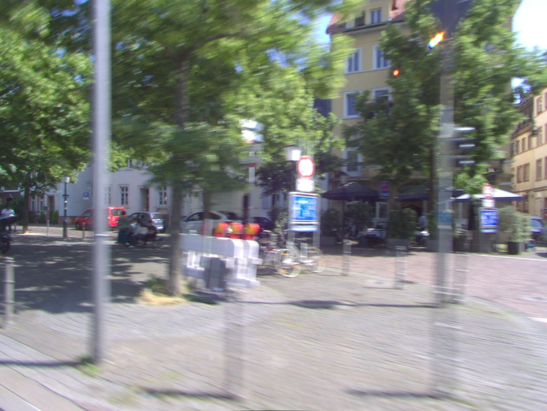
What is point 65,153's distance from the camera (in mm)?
12608

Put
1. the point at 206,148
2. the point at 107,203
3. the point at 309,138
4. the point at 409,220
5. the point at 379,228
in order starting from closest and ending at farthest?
1. the point at 107,203
2. the point at 206,148
3. the point at 309,138
4. the point at 409,220
5. the point at 379,228

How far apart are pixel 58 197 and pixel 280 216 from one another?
2663cm

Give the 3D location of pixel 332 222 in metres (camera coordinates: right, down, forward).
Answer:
(3.04, 0.83, 17.19)

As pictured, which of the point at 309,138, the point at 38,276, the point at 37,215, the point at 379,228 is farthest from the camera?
the point at 37,215

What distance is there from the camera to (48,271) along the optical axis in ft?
27.0

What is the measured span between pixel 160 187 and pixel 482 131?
1193cm

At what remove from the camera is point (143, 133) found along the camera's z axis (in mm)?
5095

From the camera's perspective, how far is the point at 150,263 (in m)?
9.63

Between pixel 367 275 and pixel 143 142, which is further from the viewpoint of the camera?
pixel 367 275

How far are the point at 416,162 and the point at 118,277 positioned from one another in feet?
41.5

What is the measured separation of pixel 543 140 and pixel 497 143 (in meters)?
28.0

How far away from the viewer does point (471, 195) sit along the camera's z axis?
16606mm

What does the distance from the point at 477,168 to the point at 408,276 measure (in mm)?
7899

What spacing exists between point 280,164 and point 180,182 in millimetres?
10863

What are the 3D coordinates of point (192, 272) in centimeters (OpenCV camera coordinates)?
(-168, 133, 694)

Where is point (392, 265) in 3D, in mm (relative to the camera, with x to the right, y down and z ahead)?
(3671, 1799, 10394)

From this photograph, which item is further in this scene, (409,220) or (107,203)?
(409,220)

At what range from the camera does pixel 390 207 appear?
23.6 metres

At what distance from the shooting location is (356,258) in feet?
38.5

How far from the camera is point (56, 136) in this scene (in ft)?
40.5

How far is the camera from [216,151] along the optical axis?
658 centimetres

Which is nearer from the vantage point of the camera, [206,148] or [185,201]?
[206,148]
